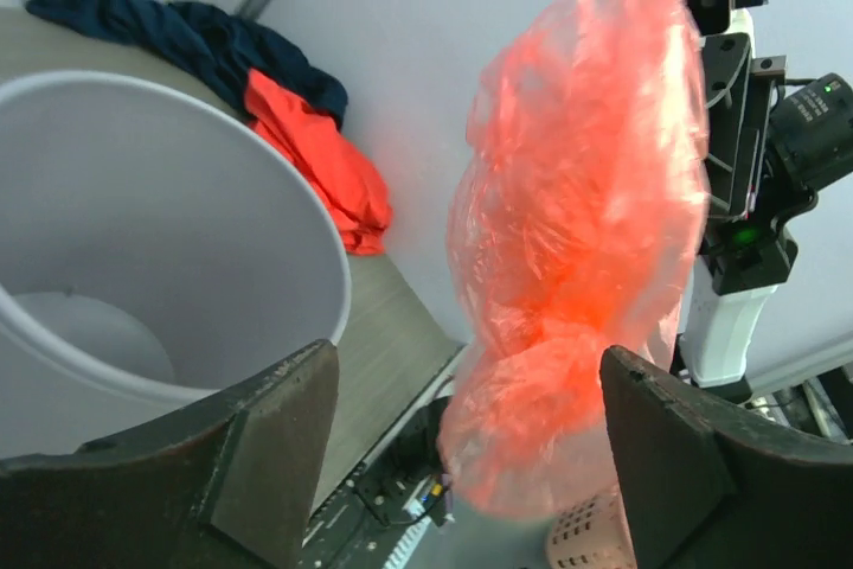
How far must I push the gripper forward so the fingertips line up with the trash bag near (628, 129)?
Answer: 67 millimeters.
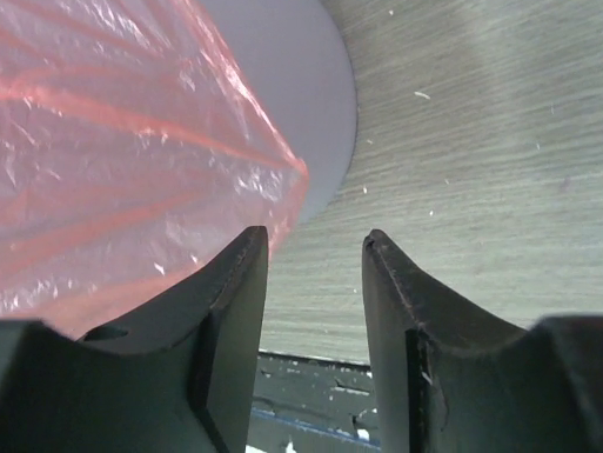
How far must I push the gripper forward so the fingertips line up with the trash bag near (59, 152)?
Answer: 27 millimeters.
